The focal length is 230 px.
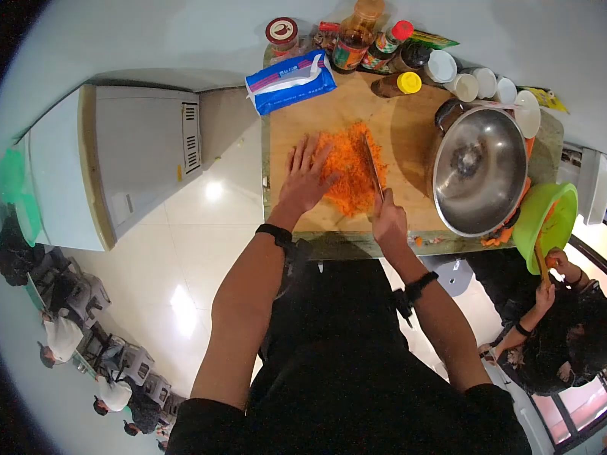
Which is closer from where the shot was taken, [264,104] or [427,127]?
[264,104]

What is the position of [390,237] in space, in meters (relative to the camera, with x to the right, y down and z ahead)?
(0.185, 0.023, 0.476)

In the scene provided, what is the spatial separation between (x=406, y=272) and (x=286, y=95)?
17.03 inches

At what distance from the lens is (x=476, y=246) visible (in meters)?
0.69

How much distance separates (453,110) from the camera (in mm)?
367

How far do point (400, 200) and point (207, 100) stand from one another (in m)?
1.15

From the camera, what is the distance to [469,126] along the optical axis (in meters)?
0.47

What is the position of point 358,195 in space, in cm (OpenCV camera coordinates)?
(13.6, -8.1, 56.7)

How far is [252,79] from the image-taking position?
15.64 inches

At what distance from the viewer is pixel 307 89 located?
1.315 ft

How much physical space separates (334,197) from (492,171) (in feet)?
1.59

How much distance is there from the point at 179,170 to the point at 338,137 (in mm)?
866

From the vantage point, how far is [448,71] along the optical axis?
36.7 cm

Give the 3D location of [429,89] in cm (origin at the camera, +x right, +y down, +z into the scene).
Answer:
(30.8, -35.1, 44.8)

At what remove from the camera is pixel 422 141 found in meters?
0.50

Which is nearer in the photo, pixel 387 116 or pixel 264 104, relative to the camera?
pixel 264 104

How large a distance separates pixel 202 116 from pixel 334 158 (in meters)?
1.04

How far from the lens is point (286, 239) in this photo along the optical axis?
43.0 centimetres

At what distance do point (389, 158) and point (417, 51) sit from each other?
0.922 feet

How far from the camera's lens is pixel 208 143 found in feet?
4.05
